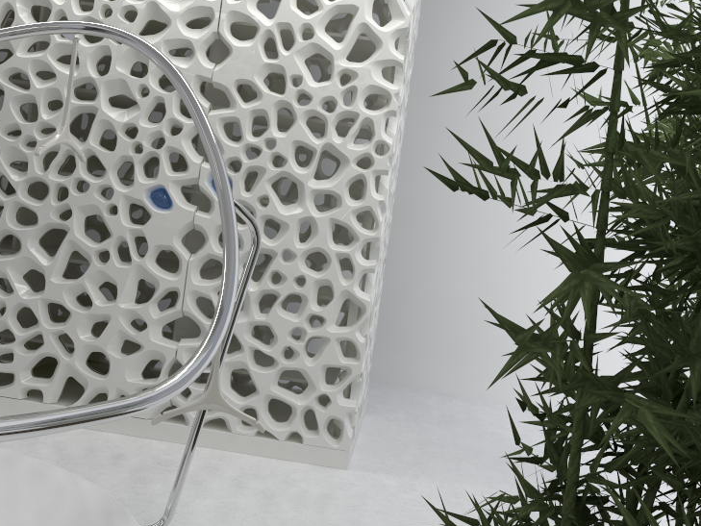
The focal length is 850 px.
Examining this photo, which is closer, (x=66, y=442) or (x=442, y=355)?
(x=66, y=442)

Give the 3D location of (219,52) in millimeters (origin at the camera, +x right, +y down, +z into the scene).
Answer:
(-757, -1221, 4924)

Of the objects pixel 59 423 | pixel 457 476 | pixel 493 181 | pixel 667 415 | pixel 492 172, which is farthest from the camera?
pixel 493 181

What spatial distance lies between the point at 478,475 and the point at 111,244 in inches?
94.2

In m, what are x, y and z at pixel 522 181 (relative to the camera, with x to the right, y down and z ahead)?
(1.35, -0.64, 6.64)

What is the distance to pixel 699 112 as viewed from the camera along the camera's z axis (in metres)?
1.77

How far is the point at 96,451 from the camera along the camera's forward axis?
4.37 m

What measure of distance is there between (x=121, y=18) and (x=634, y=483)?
12.6ft

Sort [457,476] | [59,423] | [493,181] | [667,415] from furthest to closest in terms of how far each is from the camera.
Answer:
[493,181] > [457,476] > [59,423] > [667,415]

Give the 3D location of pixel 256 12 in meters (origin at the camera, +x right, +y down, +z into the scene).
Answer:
(-0.50, -1.33, 4.51)

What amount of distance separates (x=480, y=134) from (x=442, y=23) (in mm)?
916

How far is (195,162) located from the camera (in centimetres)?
456

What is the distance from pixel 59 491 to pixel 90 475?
2.13 ft

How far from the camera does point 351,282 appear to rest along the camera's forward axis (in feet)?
14.8

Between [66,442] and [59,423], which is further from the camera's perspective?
[66,442]

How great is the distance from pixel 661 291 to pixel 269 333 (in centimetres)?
413

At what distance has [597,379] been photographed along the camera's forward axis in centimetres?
147

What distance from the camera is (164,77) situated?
18.7ft

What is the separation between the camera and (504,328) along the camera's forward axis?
59.4 inches

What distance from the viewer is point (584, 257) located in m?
1.60

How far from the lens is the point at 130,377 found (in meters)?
4.69

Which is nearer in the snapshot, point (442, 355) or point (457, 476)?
point (457, 476)

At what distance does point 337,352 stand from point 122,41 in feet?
6.22
